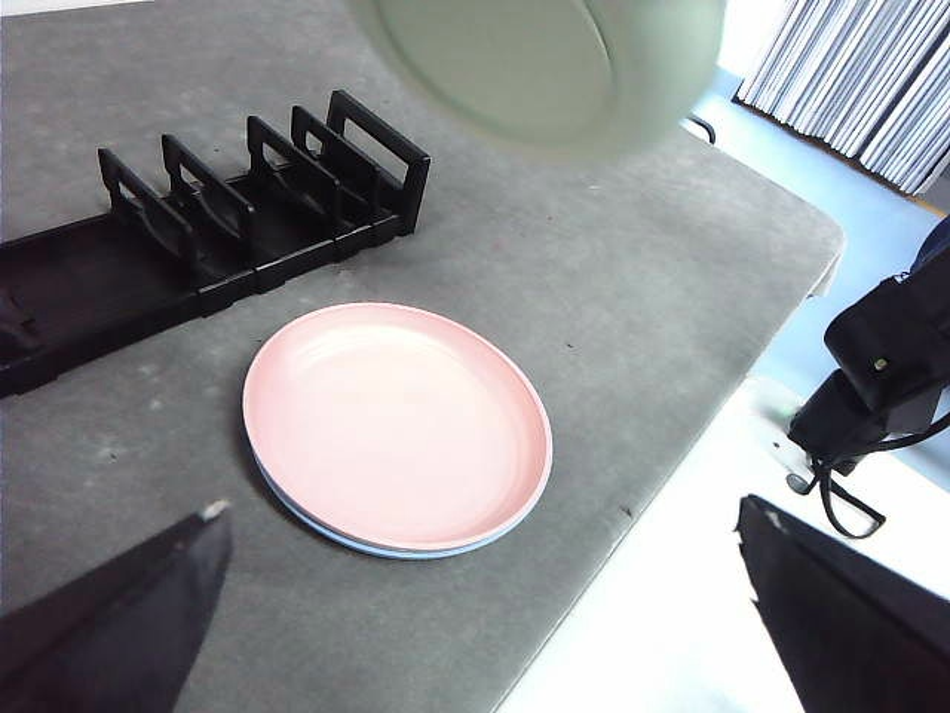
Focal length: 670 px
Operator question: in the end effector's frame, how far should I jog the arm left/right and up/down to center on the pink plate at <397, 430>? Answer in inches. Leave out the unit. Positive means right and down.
-2.5, 5.4
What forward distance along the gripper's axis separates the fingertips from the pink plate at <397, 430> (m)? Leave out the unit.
0.310
